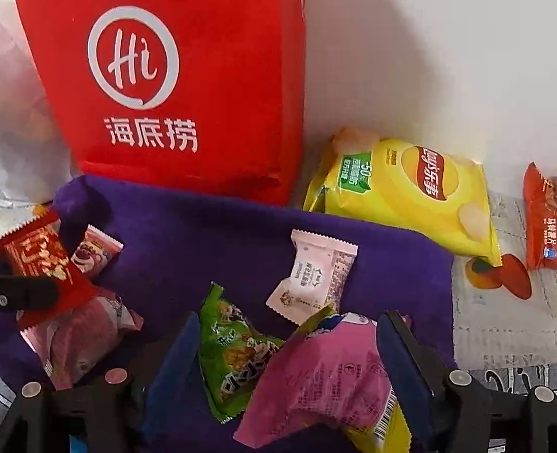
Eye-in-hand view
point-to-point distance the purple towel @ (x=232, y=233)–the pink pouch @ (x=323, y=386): 15.6 cm
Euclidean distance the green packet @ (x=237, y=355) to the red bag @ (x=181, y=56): 18.6 cm
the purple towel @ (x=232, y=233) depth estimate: 26.0 cm
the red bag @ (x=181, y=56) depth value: 17.4 cm
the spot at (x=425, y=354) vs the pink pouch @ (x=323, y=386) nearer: The spot at (x=425, y=354)
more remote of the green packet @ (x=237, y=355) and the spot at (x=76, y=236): The spot at (x=76, y=236)
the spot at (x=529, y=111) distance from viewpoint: 23.2 cm
